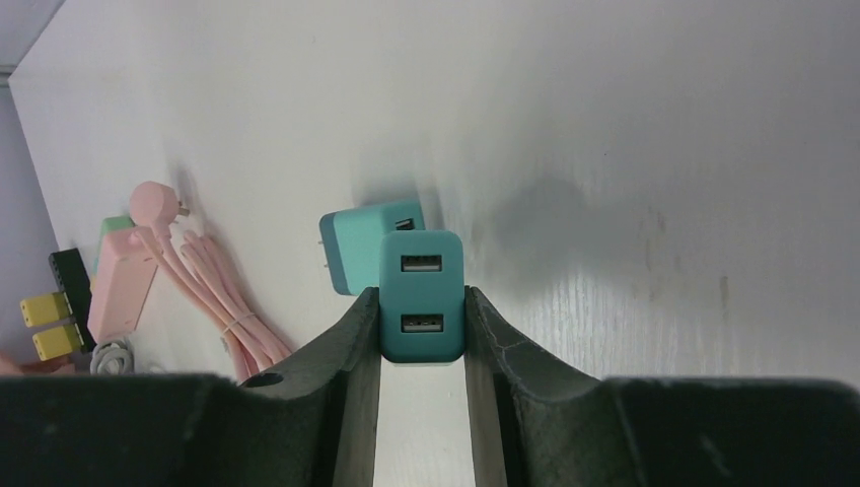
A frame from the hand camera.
1. Which way is the pink power strip from the fingertips, left or right, and how far, in metres? Round it. Reply in plain English.
The left/right gap between the gripper fingers and the pink power strip measures 0.28 m left.
2. what's the forward distance to the pink power strip from the fingertips along the gripper's pointing direction
Report lengths in metres. Round it. Reply in plain English.
In the gripper's forward direction, the gap from the tips to the pink power strip measures 0.16 m.
3. How far would the fingers have to move in a straight line to touch the teal plug at (422,284), in metres? Round it. Reply in plain English.
Distance from the claw tips to the teal plug at (422,284) is estimated at 0.02 m.
